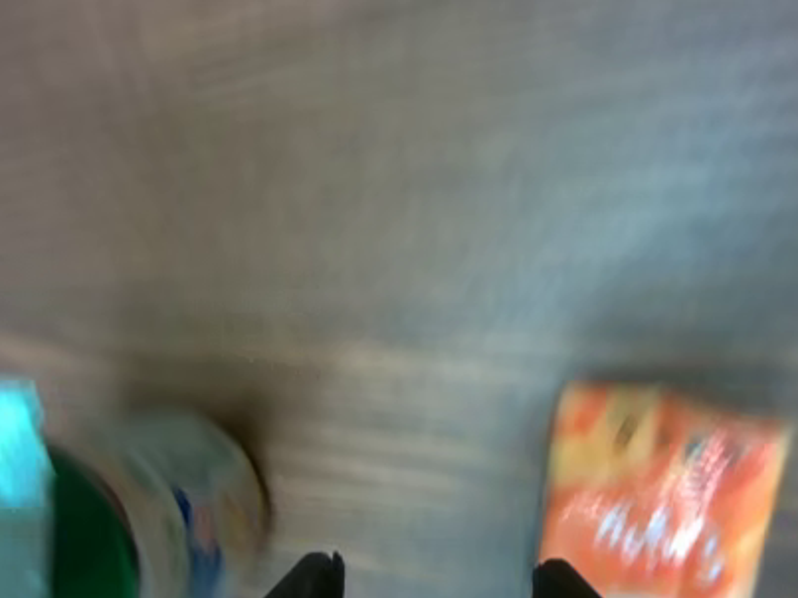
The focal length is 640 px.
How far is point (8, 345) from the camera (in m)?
0.236
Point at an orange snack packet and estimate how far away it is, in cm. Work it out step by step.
Position in the image: (666, 464)
Endpoints: (547, 513), (757, 563)
Apparent span = √((757 - 547)² + (563 - 513)²) = 216 px
Physical span ≈ 4.8 cm
Depth = focal length × physical span / apparent span = 640 × 4.8 / 216 = 14.2 cm
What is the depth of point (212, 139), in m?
0.207
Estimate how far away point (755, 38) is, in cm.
16.2
